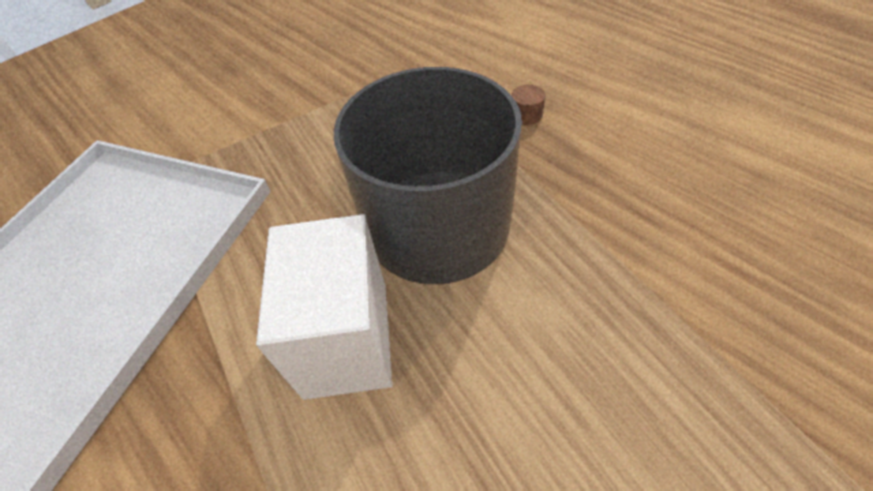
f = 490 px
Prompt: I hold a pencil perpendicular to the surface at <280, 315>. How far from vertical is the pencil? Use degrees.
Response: 0

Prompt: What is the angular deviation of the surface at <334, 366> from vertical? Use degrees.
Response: 0

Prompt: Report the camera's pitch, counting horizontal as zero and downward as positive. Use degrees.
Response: 53

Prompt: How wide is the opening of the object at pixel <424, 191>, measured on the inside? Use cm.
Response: 10

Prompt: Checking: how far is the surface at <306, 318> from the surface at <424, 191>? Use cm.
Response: 8

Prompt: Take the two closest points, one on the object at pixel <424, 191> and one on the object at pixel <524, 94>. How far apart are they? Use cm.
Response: 7

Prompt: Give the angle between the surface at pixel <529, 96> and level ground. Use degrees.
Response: 0

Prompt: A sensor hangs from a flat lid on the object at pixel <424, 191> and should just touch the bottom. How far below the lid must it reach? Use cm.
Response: 9

